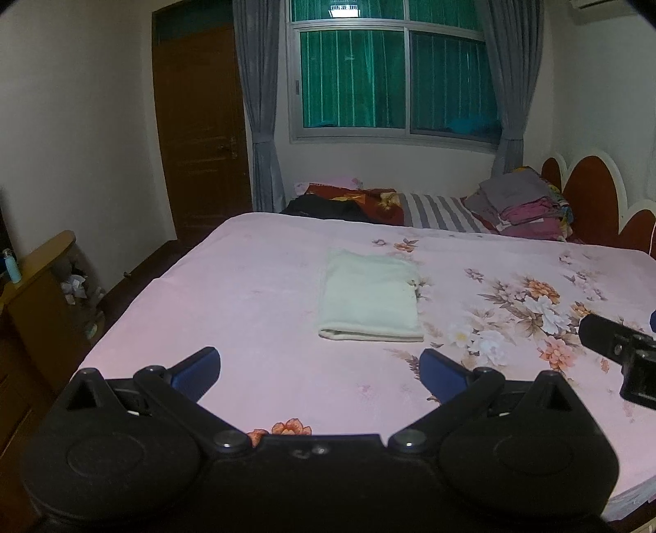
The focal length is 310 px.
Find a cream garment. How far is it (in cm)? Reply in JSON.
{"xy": [371, 297], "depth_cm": 54.1}
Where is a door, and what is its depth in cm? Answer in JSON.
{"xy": [197, 127], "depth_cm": 215.3}
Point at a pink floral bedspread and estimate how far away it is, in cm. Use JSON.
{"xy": [254, 295], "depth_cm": 60.5}
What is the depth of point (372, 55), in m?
1.780
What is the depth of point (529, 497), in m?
0.034
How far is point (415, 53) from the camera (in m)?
1.714
